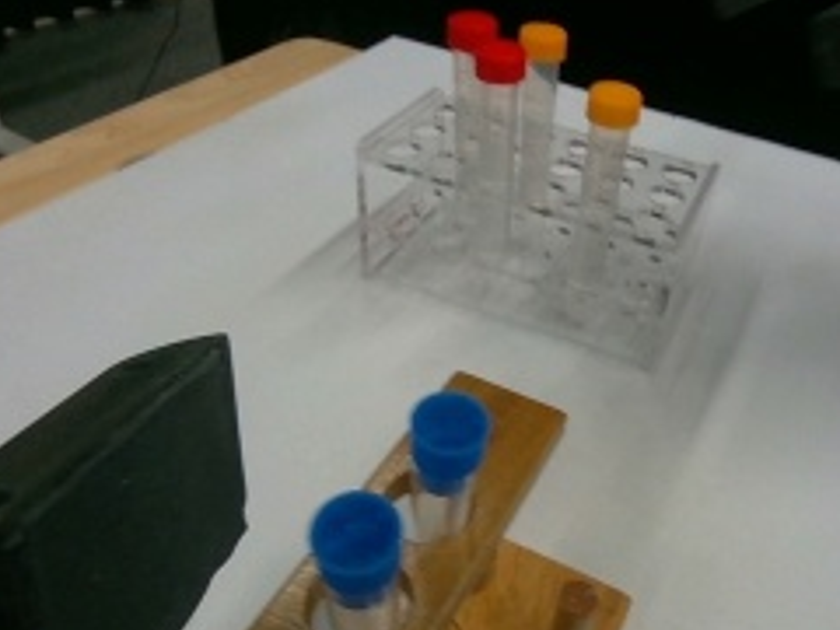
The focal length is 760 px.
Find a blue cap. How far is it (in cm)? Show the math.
Position in the image: (449, 418)
Edges: (449, 393), (449, 495)
Span in pixels = 495 − 393 = 102 px
Actual span ≈ 2.1 cm
Depth = focal length × actual span / span in pixels = 760 × 2.1 / 102 = 15.6 cm
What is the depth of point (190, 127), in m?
0.533
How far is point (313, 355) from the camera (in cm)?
34.3
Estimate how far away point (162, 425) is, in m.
0.072
